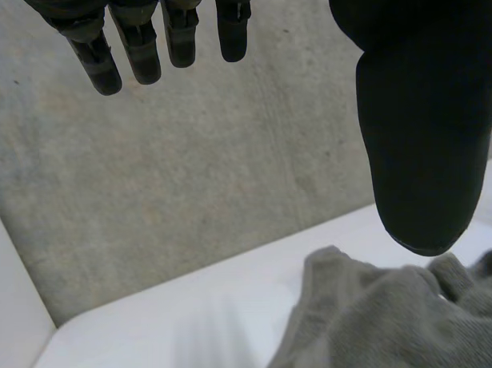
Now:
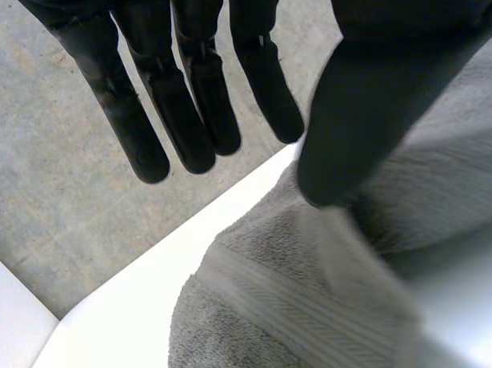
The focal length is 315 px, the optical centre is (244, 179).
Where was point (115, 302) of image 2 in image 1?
[117, 350]
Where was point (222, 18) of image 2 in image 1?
[299, 88]
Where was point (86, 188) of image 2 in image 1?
[119, 213]
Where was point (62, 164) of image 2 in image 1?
[104, 184]
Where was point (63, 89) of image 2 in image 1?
[128, 115]
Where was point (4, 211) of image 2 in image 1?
[37, 213]
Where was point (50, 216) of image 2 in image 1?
[78, 229]
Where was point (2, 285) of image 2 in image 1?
[16, 287]
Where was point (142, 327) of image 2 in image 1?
out of view
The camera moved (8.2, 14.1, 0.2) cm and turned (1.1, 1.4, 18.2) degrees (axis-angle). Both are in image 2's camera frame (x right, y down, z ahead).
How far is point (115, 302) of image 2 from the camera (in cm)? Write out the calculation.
Match in image 1: (117, 350)
Lens distortion: small
Corrected for the turn = (117, 350) rotated by (-1.1, -1.4, -18.2) degrees = (169, 392)
Parallax in y = 392 - 302 = 90 px
Pixels from centre = 392 - 179 = 213 px
Depth = (focal length * move down - pixels from centre * move ahead) / parallax = (315 * 14.1 - 213 * 0.2) / 90 = (4441.5 - 42.6) / 90 = 4398.9 / 90 = 48.9 cm
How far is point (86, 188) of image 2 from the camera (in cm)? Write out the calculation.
Match in image 1: (119, 213)
Lens distortion: small
Corrected for the turn = (119, 213) rotated by (-1.1, -1.4, -18.2) degrees = (128, 258)
Parallax in y = 258 - 188 = 70 px
Pixels from centre = 258 - 179 = 79 px
Depth = (focal length * move down - pixels from centre * move ahead) / parallax = (315 * 14.1 - 79 * 0.2) / 70 = (4441.5 - 15.8) / 70 = 4425.7 / 70 = 63.2 cm
